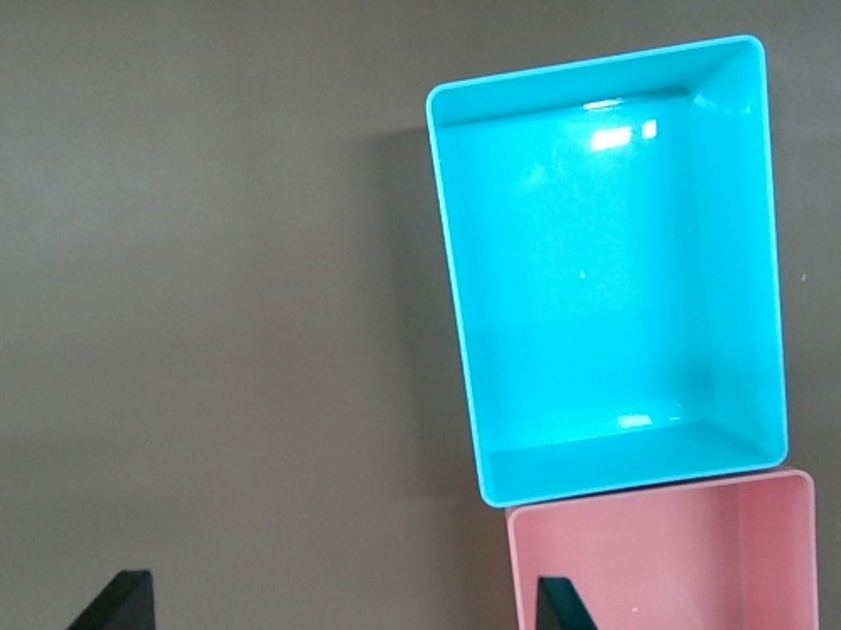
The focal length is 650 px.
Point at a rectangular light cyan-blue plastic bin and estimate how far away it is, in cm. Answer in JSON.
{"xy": [604, 182], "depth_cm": 56.4}
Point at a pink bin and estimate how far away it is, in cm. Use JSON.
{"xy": [695, 576], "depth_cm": 61.1}
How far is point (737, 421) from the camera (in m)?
0.56
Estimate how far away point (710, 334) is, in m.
0.58
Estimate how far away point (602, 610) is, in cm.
61.8
